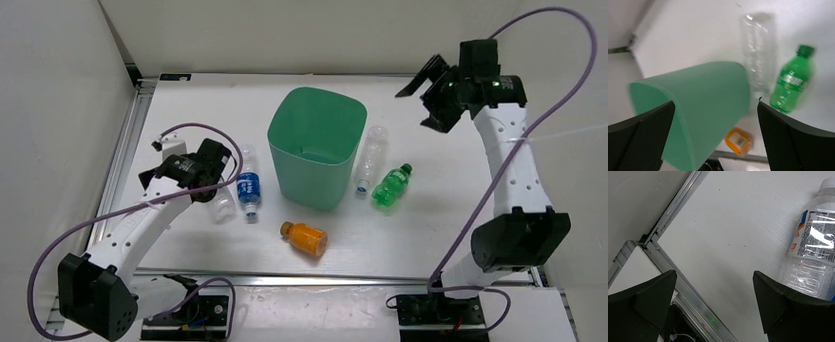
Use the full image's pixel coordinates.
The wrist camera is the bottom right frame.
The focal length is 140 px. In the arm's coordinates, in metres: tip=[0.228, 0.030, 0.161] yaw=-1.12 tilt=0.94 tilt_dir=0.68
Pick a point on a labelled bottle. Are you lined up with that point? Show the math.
Labelled bottle: pixel (817, 238)
Going straight down, the gripper lands at: (738, 267)
Gap right in the image ≈ 0.125 m
Gap up in the image ≈ 0.044 m
Image right, in the arm's axes = (cos(yaw), sin(yaw)) = (cos(-1.12), sin(-1.12)) = (0.436, -0.900)
Image up, in the arm's axes = (-sin(yaw), cos(yaw)) = (0.900, 0.436)
Move = gap right * image right + gap up * image up = 0.125 * (0.436, -0.900) + 0.044 * (0.900, 0.436) = (0.094, -0.093) m
New position = tip + move = (0.228, 0.030) + (0.094, -0.093) = (0.322, -0.063) m
Distance to move = sqrt(0.094^2 + (-0.093)^2) = 0.132 m
Lined up (within 0.02 m)? 0.132 >= 0.02, so no
